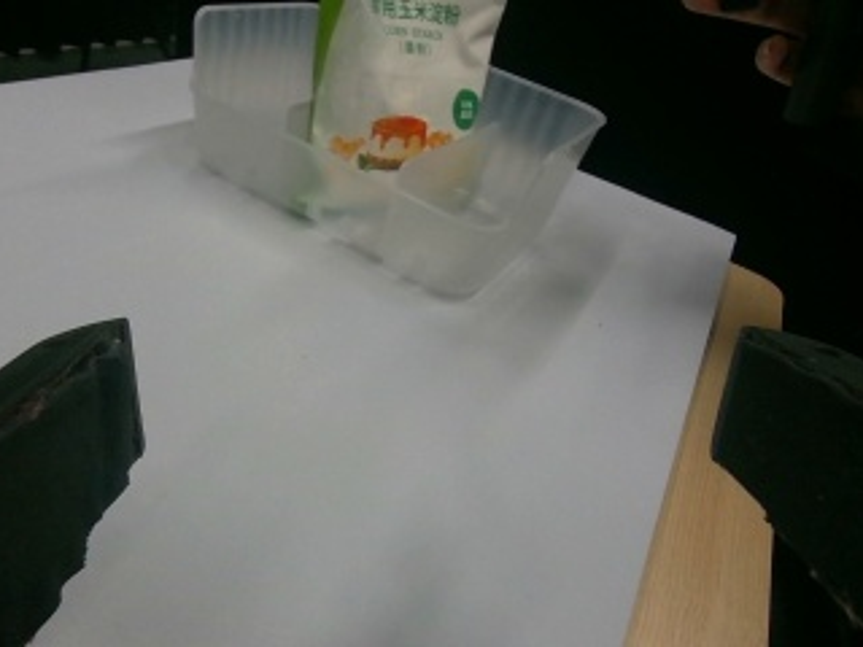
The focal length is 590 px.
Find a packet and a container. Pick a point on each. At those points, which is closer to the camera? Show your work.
Packet: pixel (403, 47), depth ≈ 32.8 cm
Container: pixel (446, 222), depth ≈ 29.7 cm
Depths: 29.7 < 32.8
Closer to the camera: container
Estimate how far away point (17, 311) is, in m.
0.250
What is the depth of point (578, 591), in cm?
20.3
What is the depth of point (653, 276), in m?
0.404
